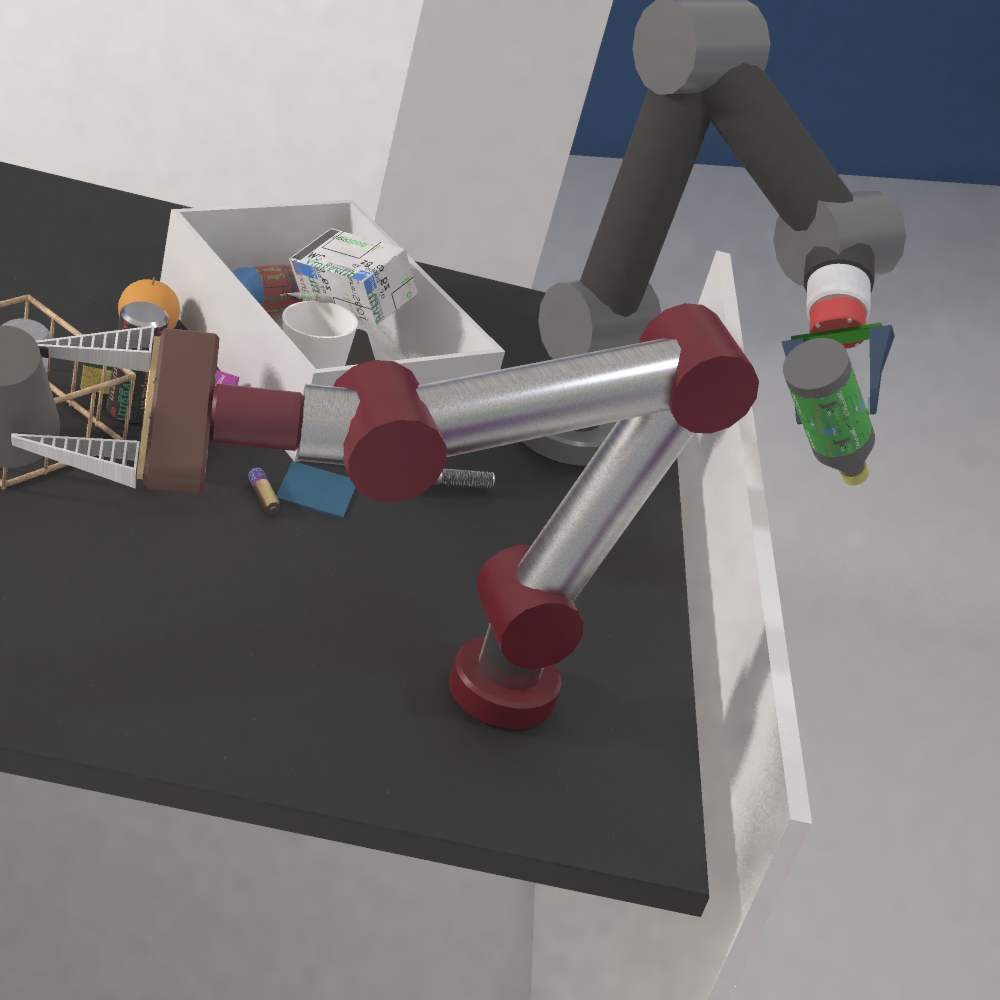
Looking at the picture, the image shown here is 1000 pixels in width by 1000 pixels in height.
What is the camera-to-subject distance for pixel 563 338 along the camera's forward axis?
2131mm

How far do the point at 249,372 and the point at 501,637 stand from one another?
0.585 meters

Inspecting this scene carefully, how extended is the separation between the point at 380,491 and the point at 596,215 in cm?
360.8

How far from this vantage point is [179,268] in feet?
7.338

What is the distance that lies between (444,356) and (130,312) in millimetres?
362

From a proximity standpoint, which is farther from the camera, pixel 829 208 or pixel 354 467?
pixel 829 208

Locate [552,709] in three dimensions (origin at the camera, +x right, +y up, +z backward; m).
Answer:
(0.052, -0.208, -1.793)

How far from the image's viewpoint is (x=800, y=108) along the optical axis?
215.77 inches

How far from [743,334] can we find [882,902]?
1.939 m

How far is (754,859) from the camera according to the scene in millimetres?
1660

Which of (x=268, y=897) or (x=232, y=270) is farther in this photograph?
(x=268, y=897)

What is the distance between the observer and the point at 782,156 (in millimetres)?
1958

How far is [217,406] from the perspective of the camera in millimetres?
1454

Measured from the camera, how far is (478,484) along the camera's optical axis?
208.8 cm

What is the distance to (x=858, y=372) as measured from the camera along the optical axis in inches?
180.34

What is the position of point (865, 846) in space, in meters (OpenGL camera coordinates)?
(0.628, -0.595, -3.101)

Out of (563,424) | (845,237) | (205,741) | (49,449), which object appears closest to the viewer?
(49,449)
